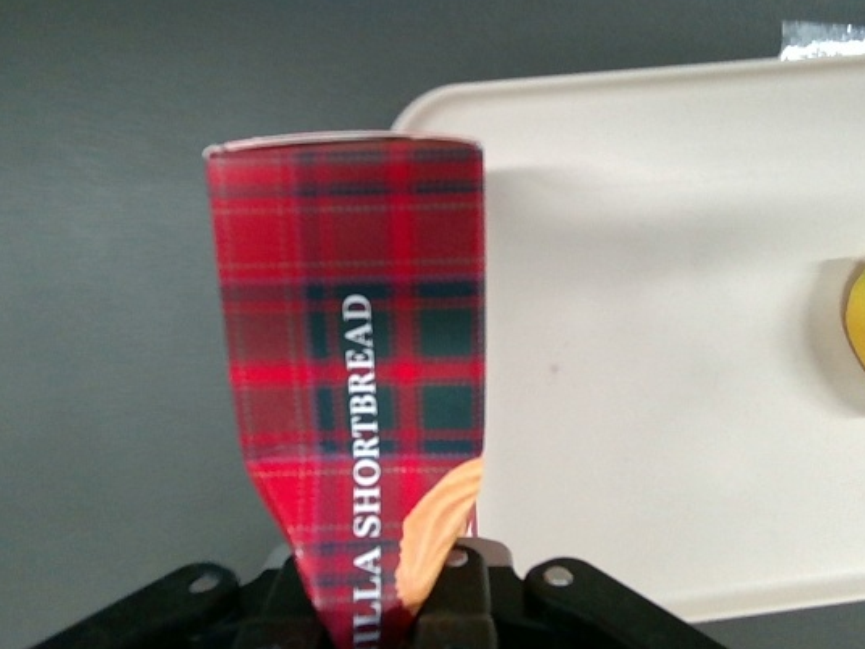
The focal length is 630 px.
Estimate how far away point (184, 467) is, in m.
0.29
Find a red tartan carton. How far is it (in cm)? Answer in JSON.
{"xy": [351, 263], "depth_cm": 8.4}
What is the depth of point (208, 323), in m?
0.28
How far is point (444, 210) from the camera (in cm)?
8.3
